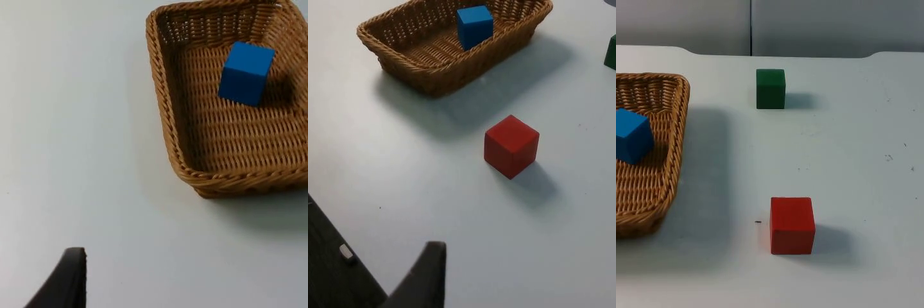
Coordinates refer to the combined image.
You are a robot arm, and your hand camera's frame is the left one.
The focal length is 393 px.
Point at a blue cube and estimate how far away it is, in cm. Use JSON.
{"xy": [245, 72], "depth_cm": 45.7}
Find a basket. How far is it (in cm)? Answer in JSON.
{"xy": [162, 96], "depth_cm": 44.5}
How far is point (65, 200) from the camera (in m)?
0.45
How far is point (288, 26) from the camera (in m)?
0.52
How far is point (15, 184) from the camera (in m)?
0.47
